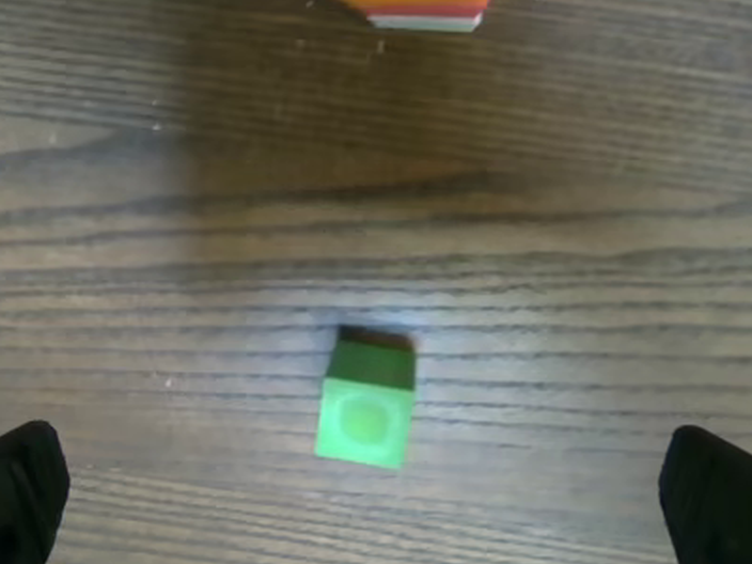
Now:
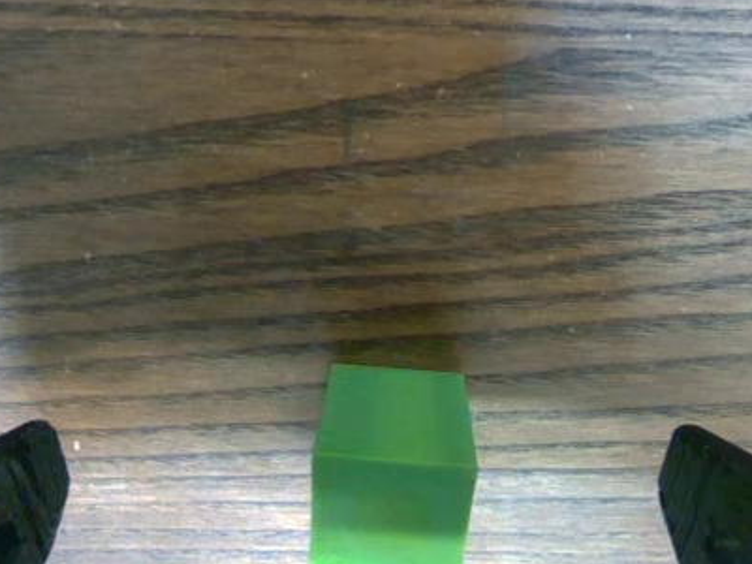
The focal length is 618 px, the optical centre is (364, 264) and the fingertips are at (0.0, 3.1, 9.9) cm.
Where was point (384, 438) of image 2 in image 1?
[366, 375]
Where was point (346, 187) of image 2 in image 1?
[356, 235]
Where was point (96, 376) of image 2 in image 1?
[190, 338]
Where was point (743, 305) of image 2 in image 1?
[581, 322]
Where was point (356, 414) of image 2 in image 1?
[350, 364]
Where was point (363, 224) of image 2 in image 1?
[362, 256]
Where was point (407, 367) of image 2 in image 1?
[382, 345]
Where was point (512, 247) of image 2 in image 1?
[447, 276]
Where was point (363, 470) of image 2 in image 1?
[353, 391]
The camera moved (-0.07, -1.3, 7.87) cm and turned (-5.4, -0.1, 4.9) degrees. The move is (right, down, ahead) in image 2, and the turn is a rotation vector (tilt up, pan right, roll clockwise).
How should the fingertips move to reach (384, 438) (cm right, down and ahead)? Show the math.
In image 1: (366, 375)
Lens distortion: small
With the camera's turn undone = (366, 375) rotated by (5.4, 0.1, -4.9) degrees = (374, 315)
Shift in y = 315 − 438 = -123 px
Pixels from centre = 315 − 264 = 51 px
Depth = (focal length × move down − pixels from centre × move ahead) ÷ shift = (618 × (-1.3) − 51 × 7.87) ÷ (-123) = (-803.4 − 401.37) ÷ (-123) = -1204.77 ÷ (-123) = 9.8 cm
Right of the camera = (x − centre x) × depth ÷ focal length = (384 − 364) × 9.8 ÷ 618 = 0.3 cm
Down from the camera = (y − centre y) × depth ÷ focal length = (438 − 264) × 9.8 ÷ 618 = 2.8 cm
Offset = (right, down, depth) − fingertips = (0.3, 2.8, 9.8) − (0.0, 3.1, 9.9) = (0.3, -0.3, -0.1) cm
Between the fingers? yes
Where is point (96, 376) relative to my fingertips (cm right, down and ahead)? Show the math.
In image 1: (190, 338)
Lens distortion: small
With the camera's turn undone = (190, 338) rotated by (5.4, 0.1, -4.9) degrees = (197, 294)
Shift in x = 197 − 96 = 101 px
Pixels from centre = 197 − 364 = -167 px
Depth = (focal length × move right − pixels from centre × move ahead) ÷ shift = (618 × (-0.07) − (-167) × 7.87) ÷ 101 = (-43.26 − (-1314.29)) ÷ 101 = 1271.03 ÷ 101 = 12.6 cm
Right of the camera = (x − centre x) × depth ÷ focal length = (96 − 364) × 12.6 ÷ 618 = -5.5 cm
Down from the camera = (y − centre y) × depth ÷ focal length = (376 − 264) × 12.6 ÷ 618 = 2.3 cm
Offset = (right, down, depth) − fingertips = (-5.5, 2.3, 12.6) − (0.0, 3.1, 9.9) = (-5.5, -0.8, 2.7) cm
Between the fingers? no
